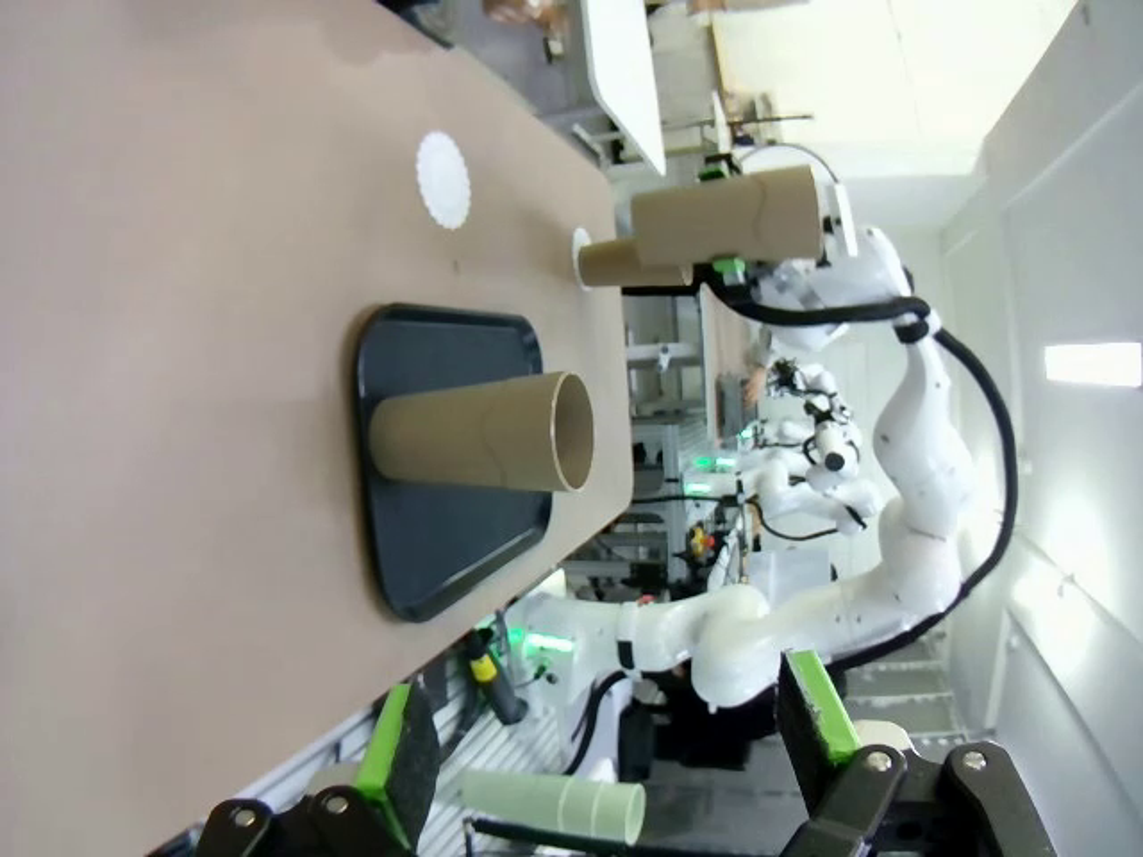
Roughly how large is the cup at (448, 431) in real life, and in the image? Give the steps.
Physical size ~ 17.1 cm
Opposite edges: (368, 431), (592, 431)
Size in the image = 592 - 368 = 224 px
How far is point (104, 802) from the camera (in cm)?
24.2
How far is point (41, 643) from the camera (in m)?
0.225
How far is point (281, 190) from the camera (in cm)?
38.0
